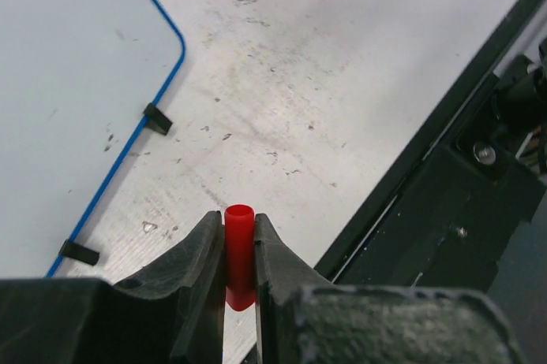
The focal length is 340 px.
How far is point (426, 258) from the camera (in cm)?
36.4
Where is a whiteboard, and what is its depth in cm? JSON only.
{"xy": [49, 61], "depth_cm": 25.0}
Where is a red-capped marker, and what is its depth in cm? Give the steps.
Pixel: (239, 213)
Edges: (239, 205), (240, 310)
Span in the image = √((240 − 239)² + (310 − 205)²) = 105 px
Physical span ≈ 4.1 cm
Distance from the camera = focal length × physical span ÷ span in the image = 340 × 4.1 ÷ 105 = 13.3 cm
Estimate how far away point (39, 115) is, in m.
0.251
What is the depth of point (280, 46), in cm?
41.0
